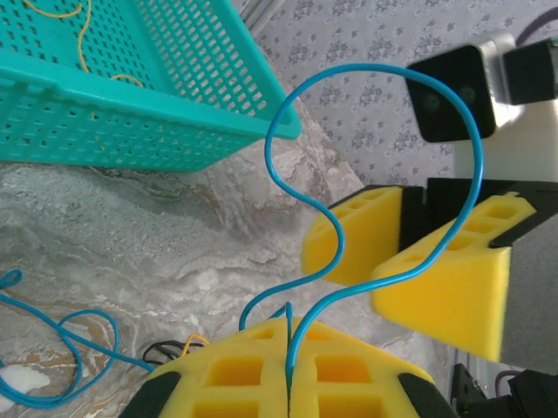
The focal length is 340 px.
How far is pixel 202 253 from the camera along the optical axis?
28.4cm

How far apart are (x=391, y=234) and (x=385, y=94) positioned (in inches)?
22.61

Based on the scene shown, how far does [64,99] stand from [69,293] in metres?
0.109

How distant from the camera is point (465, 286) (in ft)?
0.318

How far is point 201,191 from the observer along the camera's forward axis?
0.325 m

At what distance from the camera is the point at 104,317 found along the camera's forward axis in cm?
20.3

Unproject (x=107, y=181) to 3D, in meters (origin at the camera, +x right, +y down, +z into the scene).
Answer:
(-0.133, -0.021, 0.257)

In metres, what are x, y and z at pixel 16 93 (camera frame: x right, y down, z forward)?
(-0.120, -0.052, 0.151)

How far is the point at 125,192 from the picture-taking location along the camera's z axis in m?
0.262

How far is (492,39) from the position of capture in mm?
135

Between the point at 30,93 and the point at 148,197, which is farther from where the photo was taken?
the point at 148,197

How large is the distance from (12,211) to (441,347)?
538 mm

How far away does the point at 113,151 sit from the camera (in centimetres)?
23.5

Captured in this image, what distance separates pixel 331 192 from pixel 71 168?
367 mm

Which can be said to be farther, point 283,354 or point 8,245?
point 8,245

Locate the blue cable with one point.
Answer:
(340, 247)

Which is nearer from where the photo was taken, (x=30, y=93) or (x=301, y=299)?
(x=30, y=93)

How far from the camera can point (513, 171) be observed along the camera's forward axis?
15.2 cm
